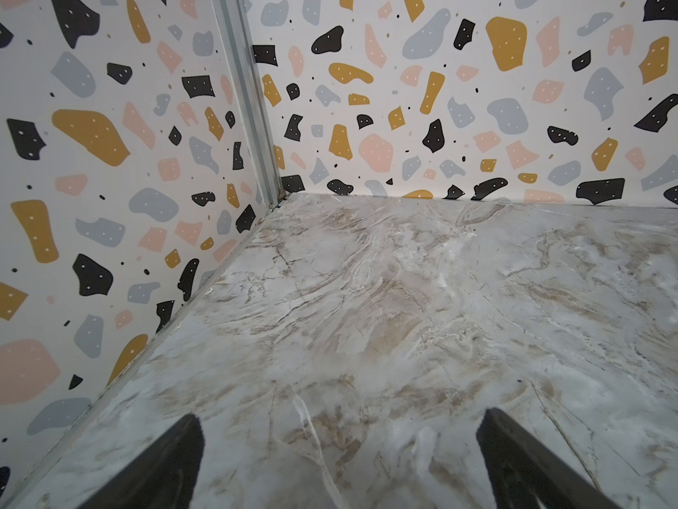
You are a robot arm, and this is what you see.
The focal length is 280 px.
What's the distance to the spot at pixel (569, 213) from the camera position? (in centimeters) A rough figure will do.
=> 37 centimeters.
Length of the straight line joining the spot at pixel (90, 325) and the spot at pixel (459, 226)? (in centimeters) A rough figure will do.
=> Approximately 42 centimeters.
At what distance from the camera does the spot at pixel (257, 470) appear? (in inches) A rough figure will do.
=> 7 inches from the camera.
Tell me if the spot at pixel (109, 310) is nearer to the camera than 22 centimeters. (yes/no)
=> no
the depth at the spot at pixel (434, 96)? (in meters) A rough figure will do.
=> Looks like 0.41 meters.
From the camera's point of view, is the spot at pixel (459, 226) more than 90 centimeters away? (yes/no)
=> no
